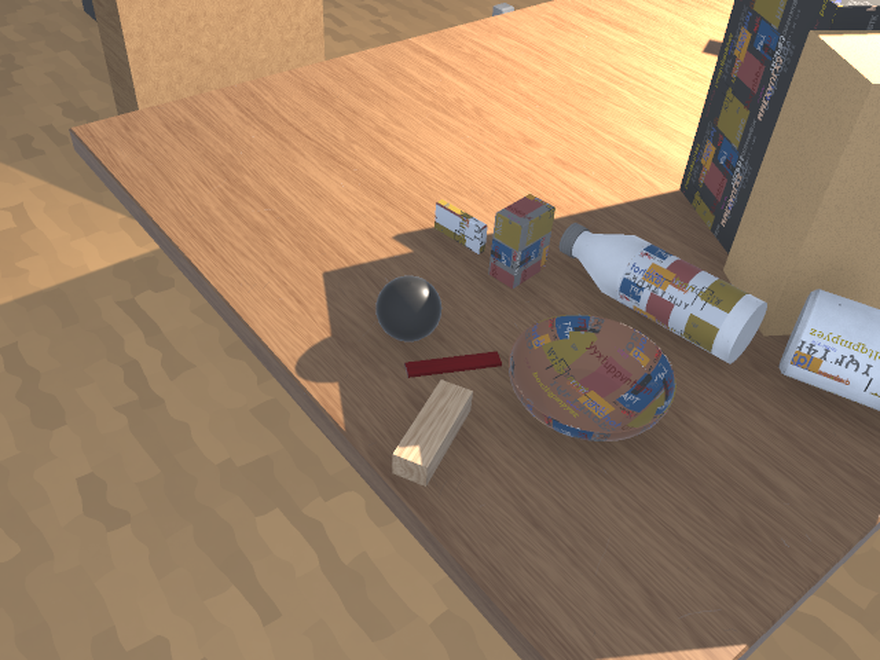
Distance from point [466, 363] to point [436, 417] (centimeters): 8.1
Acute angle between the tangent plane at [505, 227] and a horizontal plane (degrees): 89
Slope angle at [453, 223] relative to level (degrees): 90
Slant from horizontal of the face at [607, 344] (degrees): 45
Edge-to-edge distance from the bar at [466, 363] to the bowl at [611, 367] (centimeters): 2.1
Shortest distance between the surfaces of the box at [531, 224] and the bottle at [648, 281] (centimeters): 0.9
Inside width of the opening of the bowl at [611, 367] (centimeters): 12.5
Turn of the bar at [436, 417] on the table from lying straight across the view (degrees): 66
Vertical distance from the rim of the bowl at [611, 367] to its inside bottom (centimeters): 3.2
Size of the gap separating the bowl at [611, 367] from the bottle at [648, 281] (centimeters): 4.2
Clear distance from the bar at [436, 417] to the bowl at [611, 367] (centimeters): 2.9
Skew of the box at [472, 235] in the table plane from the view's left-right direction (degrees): 43
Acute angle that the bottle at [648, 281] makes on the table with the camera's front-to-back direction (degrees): 50
